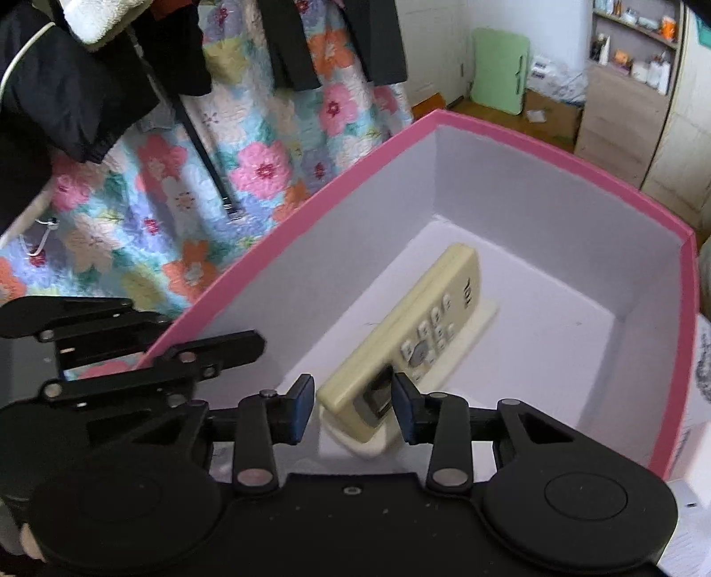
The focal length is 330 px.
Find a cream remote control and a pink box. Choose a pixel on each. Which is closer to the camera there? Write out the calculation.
Cream remote control: at (433, 327), depth ~ 18.1 cm
Pink box: at (589, 269), depth ~ 20.8 cm
Comparison: 18.1 < 20.8
Closer: cream remote control
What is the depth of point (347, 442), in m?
0.190
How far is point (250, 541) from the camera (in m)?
0.041
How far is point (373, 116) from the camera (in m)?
0.921
